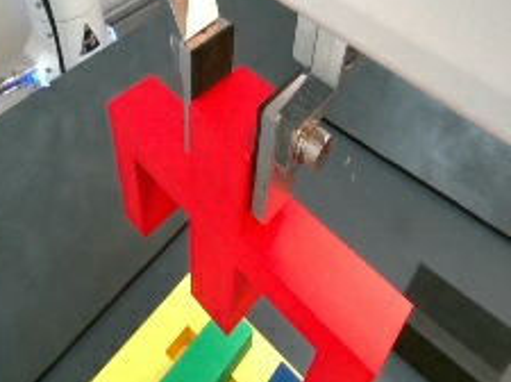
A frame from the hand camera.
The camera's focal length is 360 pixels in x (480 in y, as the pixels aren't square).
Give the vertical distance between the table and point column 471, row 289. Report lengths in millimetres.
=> About 0 mm
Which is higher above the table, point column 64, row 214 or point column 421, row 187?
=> Point column 64, row 214
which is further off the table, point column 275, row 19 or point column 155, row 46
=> Point column 155, row 46
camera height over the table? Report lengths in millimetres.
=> About 394 mm
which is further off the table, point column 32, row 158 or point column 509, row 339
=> Point column 32, row 158
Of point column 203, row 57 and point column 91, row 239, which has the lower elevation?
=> Point column 91, row 239
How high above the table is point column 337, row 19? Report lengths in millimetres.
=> About 360 mm
